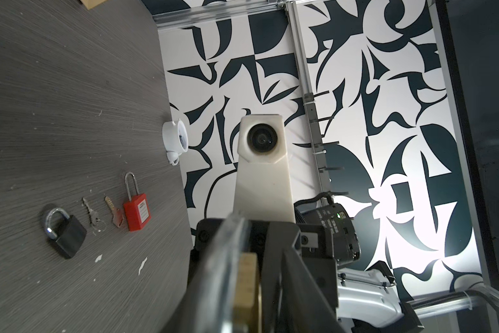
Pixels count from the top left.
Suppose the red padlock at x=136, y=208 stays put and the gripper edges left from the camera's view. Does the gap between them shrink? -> yes
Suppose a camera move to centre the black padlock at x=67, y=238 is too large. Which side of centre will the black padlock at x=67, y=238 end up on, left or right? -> right
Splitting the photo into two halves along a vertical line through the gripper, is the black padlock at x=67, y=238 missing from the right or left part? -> right
